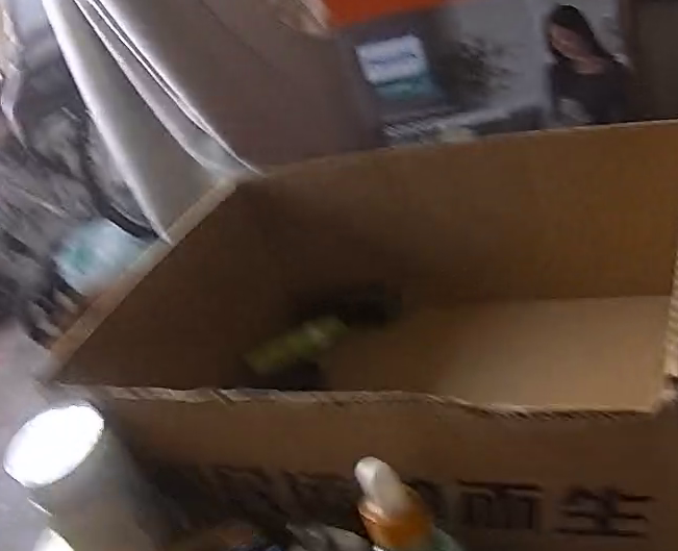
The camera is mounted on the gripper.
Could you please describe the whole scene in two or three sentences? An open cardboard box with dark printed characters on its front fills much of the view, and a small yellow-green item and some dark items lie inside it. In front of it are a pale cylindrical object with a bright white top and something with a white tip and an orange collar. Behind it are a draped pale cloth and a printed surface showing a person with long dark hair, and the picture is rather blurry.
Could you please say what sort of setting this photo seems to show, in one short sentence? It seems to be a cluttered indoor space.
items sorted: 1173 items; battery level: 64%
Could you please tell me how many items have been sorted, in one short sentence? So far, 1173 items have been sorted.
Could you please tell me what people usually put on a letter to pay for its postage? A postage stamp
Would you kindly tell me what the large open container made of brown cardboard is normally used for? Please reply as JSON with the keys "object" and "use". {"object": "cardboard box", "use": "storing, packing or carrying things"}
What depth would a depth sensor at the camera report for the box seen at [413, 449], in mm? ~283 mm
